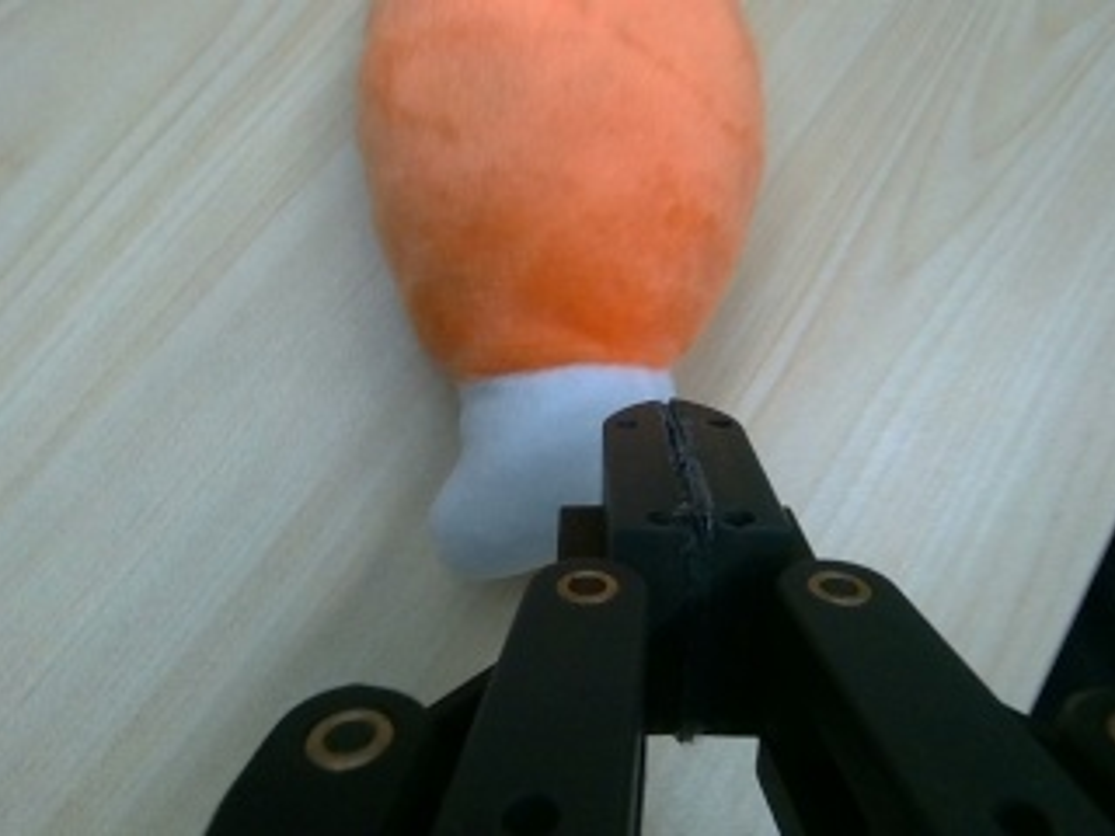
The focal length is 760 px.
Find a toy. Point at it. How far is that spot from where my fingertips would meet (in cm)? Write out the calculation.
Where the fingertips would meet: at (664, 468), depth ≈ 11.4 cm
Toy: at (559, 116), depth ≈ 12.2 cm
Forward = object depth − fingertip depth = 12.2 − 11.4 = 0.8 cm
Right of the fingertips ≈ -1.6 cm
Down from the fingertips ≈ -5.6 cm
Straight-line distance = √(forward² + right² + down²) = √(0.8² + (-1.6)² + (-5.6)²) = 5.9 cm
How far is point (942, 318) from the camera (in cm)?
17.4
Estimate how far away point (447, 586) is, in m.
0.150
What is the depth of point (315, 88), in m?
0.171
